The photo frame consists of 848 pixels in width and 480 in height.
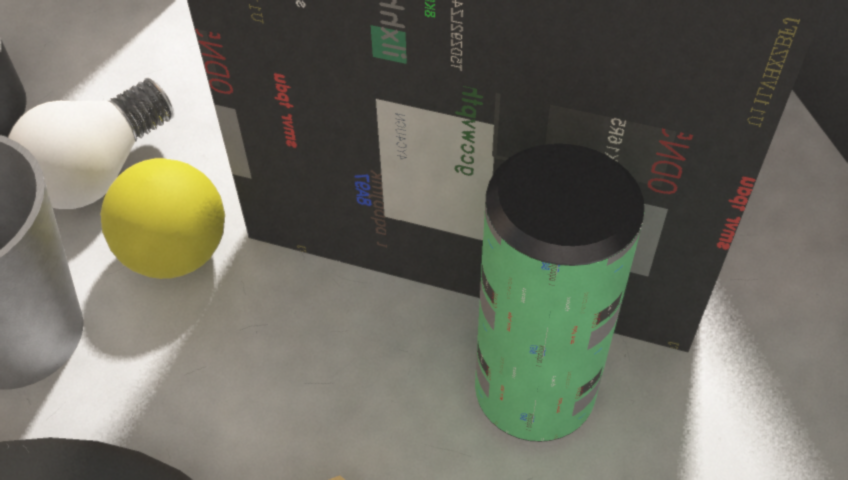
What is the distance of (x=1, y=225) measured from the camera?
16.75 inches

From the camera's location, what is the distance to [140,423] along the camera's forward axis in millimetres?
412

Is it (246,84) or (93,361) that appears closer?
(246,84)

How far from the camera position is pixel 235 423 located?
411mm

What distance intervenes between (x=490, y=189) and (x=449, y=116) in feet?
0.178

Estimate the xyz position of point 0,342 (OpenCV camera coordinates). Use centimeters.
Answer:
(-17.4, 4.2, 38.7)

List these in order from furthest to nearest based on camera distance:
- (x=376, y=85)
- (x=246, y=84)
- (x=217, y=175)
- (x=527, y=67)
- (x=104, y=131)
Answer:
(x=217, y=175)
(x=104, y=131)
(x=246, y=84)
(x=376, y=85)
(x=527, y=67)

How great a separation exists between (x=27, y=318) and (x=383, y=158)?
160 millimetres

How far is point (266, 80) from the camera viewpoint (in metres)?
0.379

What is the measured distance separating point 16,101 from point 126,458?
0.244m

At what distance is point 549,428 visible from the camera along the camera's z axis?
39.0 centimetres

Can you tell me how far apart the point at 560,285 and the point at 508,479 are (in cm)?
12.0

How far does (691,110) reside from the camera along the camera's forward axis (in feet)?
1.054

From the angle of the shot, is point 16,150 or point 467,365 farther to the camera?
point 467,365

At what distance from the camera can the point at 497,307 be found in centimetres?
33.9

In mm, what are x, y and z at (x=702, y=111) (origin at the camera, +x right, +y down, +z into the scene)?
(95, -44, 320)

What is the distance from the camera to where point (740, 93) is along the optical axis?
309 mm
